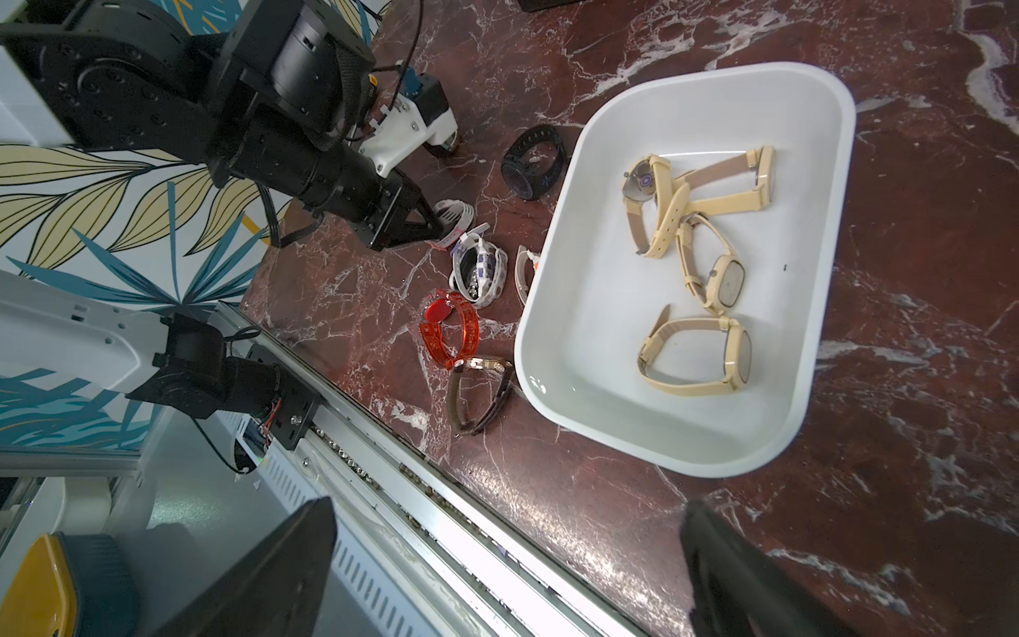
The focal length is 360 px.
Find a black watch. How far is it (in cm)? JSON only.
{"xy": [528, 182], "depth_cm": 34.7}
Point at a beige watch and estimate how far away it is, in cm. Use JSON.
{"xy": [737, 339], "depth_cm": 22.2}
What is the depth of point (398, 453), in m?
0.36
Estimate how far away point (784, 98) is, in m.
0.23
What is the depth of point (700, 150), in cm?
29.3
